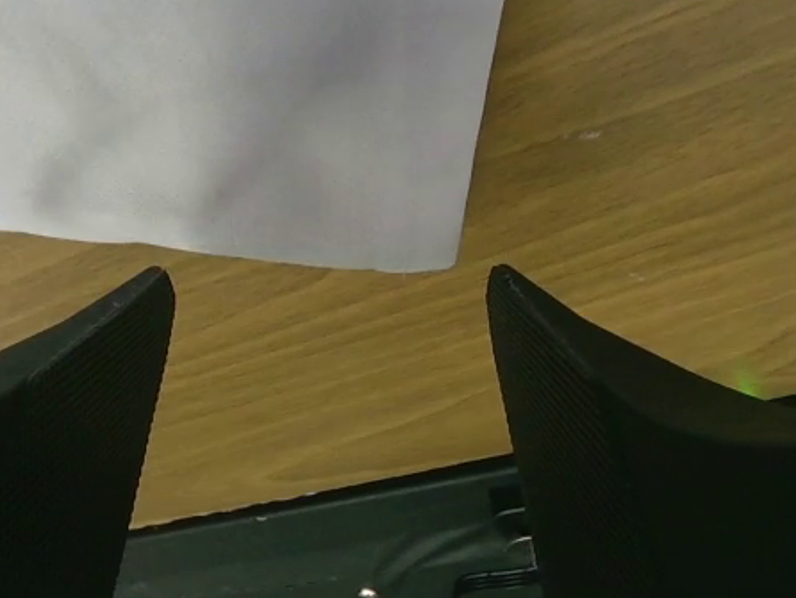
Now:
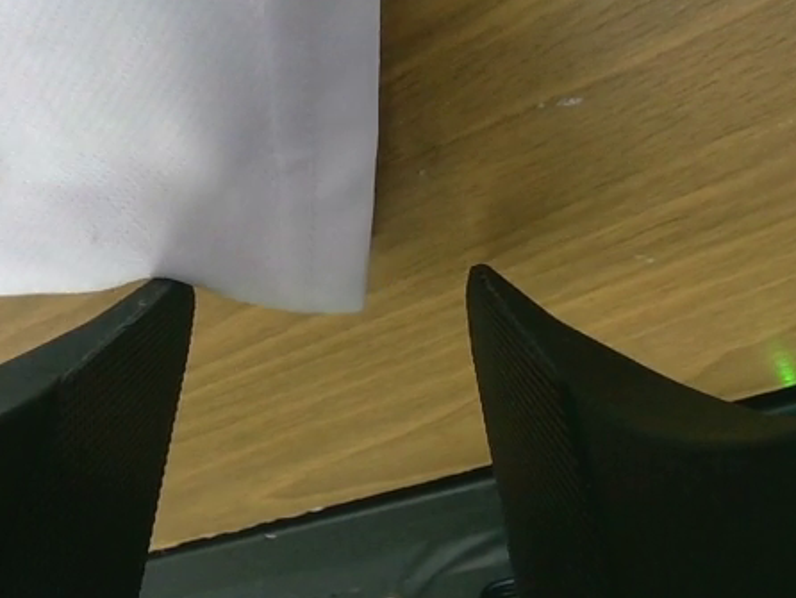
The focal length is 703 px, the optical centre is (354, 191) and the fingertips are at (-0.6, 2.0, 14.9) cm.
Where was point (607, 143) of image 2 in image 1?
[617, 173]
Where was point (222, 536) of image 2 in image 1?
[215, 515]
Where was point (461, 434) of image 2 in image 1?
[456, 428]
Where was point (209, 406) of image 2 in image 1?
[229, 385]
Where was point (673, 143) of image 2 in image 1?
[672, 178]
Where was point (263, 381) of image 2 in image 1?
[283, 364]
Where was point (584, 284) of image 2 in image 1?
[583, 296]
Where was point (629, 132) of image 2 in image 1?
[636, 166]
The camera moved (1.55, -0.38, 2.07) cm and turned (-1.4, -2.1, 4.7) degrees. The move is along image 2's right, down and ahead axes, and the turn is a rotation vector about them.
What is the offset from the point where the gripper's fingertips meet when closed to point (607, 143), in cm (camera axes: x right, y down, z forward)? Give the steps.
Same point in image 1: (617, 173)
Lens distortion: small
Without the rotation = (617, 173) rotated by (1.4, 2.1, -4.7) degrees = (644, 133)
Shift in x = 644 − 607 = 37 px
Pixels from centre = 644 − 354 = 290 px
Depth = (focal length × move right − pixels from centre × move ahead) / shift = (703 × 1.55 − 290 × 2.07) / 37 = (1089.65 − 600.3) / 37 = 489.35 / 37 = 13.2 cm
Right of the camera = (x − centre x) × depth / focal length = (607 − 354) × 13.2 / 703 = 4.8 cm
Down from the camera = (y − centre y) × depth / focal length = (143 − 191) × 13.2 / 703 = -0.9 cm
From the fingertips = (right, down, depth) − fingertips = (4.8, -0.9, 13.2) − (-0.6, 2.0, 14.9) = (5.4, -2.9, -1.7) cm
Would closing now pinch that exact spot? no
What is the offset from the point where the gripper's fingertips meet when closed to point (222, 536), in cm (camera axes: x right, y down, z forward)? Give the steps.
Same point in image 1: (215, 515)
Lens distortion: small
Without the rotation = (215, 515) rotated by (1.4, 2.1, -4.7) degrees = (269, 502)
Shift in x = 269 − 222 = 47 px
Pixels from centre = 269 − 354 = -85 px
Depth = (focal length × move right − pixels from centre × move ahead) / shift = (703 × 1.55 − (-85) × 2.07) / 47 = (1089.65 − (-175.95)) / 47 = 1265.6 / 47 = 26.9 cm
Right of the camera ≈ -5.1 cm
Down from the camera ≈ 13.4 cm
From the fingertips = (right, down, depth) − fingertips = (-5.1, 13.4, 26.9) − (-0.6, 2.0, 14.9) = (-4.5, 11.4, 12.0) cm
Would closing now pinch that exact spot? no
